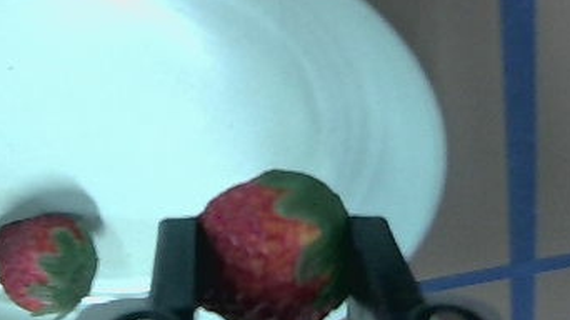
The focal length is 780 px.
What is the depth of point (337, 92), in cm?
21.3
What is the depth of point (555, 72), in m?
0.228
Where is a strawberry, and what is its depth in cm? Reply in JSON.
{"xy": [275, 230], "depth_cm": 13.6}
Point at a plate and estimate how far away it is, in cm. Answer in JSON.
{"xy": [97, 55], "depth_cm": 20.7}
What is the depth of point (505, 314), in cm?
31.9
